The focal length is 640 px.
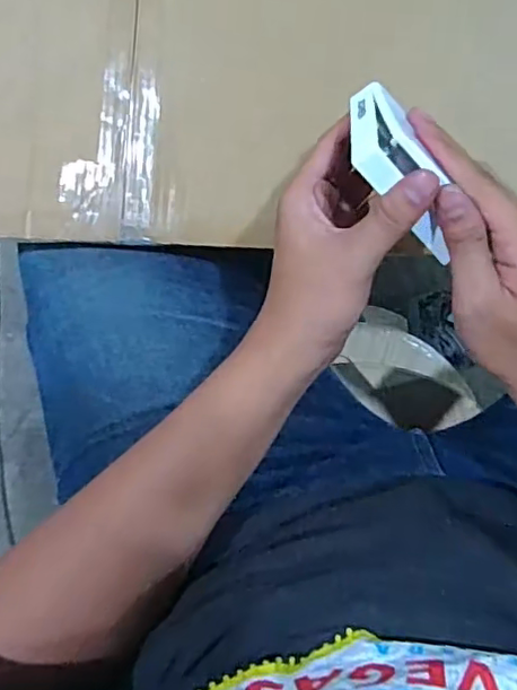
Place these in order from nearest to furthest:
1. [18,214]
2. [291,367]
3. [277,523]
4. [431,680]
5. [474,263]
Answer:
[431,680], [474,263], [291,367], [277,523], [18,214]

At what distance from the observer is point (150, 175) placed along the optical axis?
0.494 meters

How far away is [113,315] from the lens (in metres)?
0.505

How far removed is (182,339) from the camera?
0.484 metres

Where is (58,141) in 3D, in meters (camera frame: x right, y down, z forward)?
(-0.159, -0.165, 0.512)

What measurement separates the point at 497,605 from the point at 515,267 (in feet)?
0.554

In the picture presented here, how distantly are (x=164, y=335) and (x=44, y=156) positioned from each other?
0.177 metres

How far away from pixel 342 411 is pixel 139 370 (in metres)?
0.152

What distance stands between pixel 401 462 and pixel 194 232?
0.740 feet

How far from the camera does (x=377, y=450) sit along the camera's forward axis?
0.465 m

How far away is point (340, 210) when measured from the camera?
1.277 ft

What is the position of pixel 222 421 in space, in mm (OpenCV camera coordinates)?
(-18, 38, 367)

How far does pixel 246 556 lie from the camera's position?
0.397m

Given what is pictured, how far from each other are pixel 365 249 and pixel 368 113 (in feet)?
0.258

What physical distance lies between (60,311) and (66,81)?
0.182m

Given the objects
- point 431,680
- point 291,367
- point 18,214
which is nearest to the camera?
point 431,680

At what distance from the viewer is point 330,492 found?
43.4cm

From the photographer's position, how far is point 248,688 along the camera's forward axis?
325mm

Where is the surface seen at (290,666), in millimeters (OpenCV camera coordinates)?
(18, 145, 336)

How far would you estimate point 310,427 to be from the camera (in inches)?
19.06

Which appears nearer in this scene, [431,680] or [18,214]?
[431,680]

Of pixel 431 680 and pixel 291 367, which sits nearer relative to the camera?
pixel 431 680
